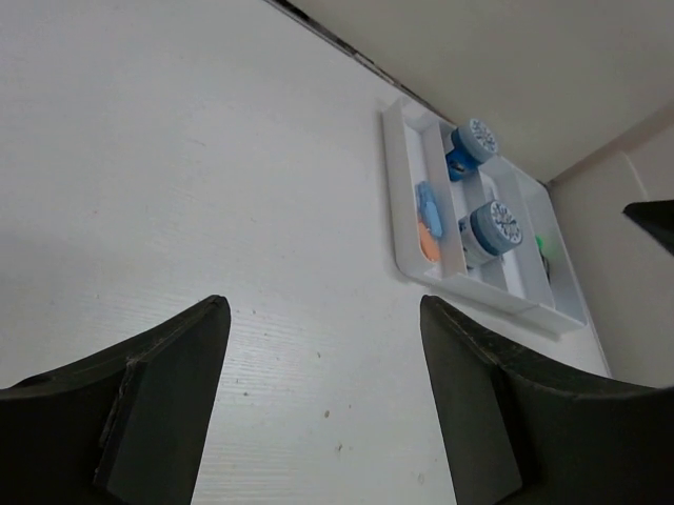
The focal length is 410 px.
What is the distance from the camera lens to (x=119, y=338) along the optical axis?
25.3 centimetres

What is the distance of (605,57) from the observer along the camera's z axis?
0.659 meters

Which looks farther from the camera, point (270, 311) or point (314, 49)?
point (314, 49)

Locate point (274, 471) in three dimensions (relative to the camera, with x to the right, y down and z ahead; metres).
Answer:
(-0.044, 0.144, 0.275)

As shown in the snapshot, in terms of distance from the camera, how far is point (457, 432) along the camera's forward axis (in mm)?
103

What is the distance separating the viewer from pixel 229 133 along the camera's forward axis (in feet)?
1.257

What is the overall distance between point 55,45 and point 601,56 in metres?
0.747

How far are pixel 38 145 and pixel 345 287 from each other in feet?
0.850

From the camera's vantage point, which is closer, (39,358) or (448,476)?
(39,358)

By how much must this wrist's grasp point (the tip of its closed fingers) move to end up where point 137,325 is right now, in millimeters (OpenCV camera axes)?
(-124, 27, 112)

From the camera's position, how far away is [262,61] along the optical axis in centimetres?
46.2

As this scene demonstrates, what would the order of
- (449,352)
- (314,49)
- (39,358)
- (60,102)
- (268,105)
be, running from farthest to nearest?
1. (314,49)
2. (268,105)
3. (60,102)
4. (39,358)
5. (449,352)

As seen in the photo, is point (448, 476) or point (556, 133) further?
point (556, 133)

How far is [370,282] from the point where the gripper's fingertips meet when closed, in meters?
0.265

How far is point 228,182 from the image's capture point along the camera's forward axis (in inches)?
14.06

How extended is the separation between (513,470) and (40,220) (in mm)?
290

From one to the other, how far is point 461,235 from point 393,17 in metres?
0.343

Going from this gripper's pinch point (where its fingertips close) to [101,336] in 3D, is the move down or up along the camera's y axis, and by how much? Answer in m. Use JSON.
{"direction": "down", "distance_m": 0.031}

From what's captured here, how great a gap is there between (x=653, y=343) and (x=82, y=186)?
85.0cm

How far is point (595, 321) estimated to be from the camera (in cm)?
78.4

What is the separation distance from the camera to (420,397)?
387 millimetres

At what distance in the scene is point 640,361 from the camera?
707 mm

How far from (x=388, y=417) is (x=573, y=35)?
63.5 centimetres

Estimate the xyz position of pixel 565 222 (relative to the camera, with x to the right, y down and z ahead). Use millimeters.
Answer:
(489, -78, 889)

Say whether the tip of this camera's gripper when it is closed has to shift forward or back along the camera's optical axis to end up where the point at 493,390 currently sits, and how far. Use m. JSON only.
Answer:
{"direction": "back", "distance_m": 0.071}

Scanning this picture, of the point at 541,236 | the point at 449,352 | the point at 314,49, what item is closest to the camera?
the point at 449,352

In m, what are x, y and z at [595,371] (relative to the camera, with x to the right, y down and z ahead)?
(0.400, 0.177, 0.638)
